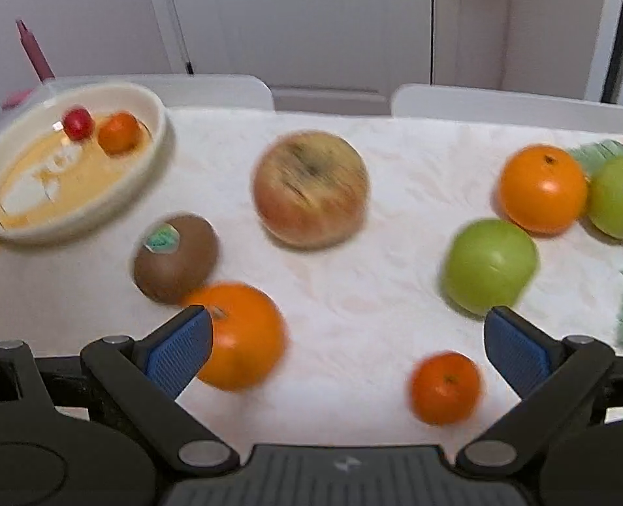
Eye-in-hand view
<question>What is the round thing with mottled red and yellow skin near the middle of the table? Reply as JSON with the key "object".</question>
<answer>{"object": "apple"}</answer>
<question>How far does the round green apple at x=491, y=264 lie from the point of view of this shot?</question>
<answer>Approximately 0.237 meters.</answer>
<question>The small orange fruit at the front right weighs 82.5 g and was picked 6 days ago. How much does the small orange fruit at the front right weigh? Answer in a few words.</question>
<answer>82.5 g</answer>
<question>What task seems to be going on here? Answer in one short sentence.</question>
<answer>A gripper seems to be picking up fruit from a table, perhaps to put it in the bowl.</answer>
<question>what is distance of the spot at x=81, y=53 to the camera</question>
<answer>Approximately 1.059 meters.</answer>
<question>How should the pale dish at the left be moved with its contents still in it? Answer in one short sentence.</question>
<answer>Keep it level and move it slowly so nothing inside rolls out.</answer>
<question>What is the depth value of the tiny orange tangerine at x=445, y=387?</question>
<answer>Approximately 0.215 meters.</answer>
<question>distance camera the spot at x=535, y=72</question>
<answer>Approximately 0.674 meters.</answer>
